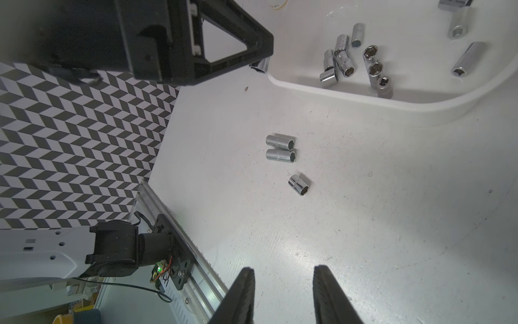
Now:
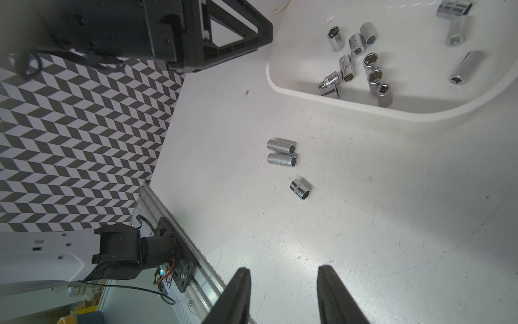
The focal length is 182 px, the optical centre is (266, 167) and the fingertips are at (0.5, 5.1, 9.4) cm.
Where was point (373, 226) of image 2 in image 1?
[372, 222]
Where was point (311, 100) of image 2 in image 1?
[310, 91]
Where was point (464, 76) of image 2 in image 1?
[467, 67]
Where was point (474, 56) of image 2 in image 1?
[477, 47]
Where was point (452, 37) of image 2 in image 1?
[455, 28]
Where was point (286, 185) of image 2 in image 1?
[285, 181]
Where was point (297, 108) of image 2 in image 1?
[297, 103]
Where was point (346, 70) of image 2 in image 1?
[346, 65]
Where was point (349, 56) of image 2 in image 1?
[347, 51]
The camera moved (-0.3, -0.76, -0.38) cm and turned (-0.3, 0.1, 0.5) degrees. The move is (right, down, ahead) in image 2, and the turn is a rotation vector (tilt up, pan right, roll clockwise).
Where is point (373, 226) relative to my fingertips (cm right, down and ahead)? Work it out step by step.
Same point in image 1: (372, 222)
Lens distortion: small
Without the rotation = (372, 222) rotated by (0.3, -0.1, -0.5) degrees = (372, 220)
Parallax in y = 220 - 226 = -6 px, too small to triangulate
Estimated depth ≈ 19.7 cm
Right of the camera ≈ 11.6 cm
Down from the camera ≈ 6.0 cm
From the fingertips = (right, down, depth) - fingertips = (11.6, 6.0, 19.7) - (0.5, 5.1, 9.4) = (11.1, 0.9, 10.3) cm
Would the fingertips close on that exact spot? no
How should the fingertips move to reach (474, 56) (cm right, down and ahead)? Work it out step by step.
Same point in image 1: (477, 47)
Lens distortion: small, but non-square pixels can throw off triangulation
Estimated depth ≈ 16.8 cm
Right of the camera ≈ 19.3 cm
Down from the camera ≈ -9.7 cm
From the fingertips = (right, down, depth) - fingertips = (19.3, -9.7, 16.8) - (0.5, 5.1, 9.4) = (18.8, -14.8, 7.4) cm
Would the fingertips close on that exact spot? no
